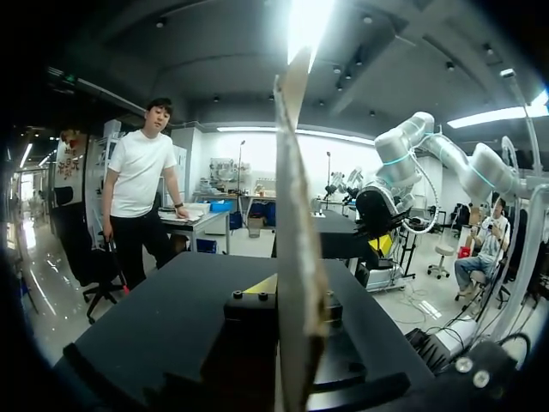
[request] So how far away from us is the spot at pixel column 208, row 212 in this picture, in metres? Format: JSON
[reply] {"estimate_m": 1.709}
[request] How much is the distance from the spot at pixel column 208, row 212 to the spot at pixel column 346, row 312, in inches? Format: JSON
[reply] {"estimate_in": 64.1}
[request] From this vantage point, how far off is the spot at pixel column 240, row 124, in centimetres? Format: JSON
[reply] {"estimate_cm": 402.1}
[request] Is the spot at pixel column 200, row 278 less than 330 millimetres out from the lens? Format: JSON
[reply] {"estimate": false}
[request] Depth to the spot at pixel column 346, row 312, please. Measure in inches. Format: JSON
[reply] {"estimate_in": 15.0}
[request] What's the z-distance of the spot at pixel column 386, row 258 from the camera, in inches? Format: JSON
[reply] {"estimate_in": 65.7}
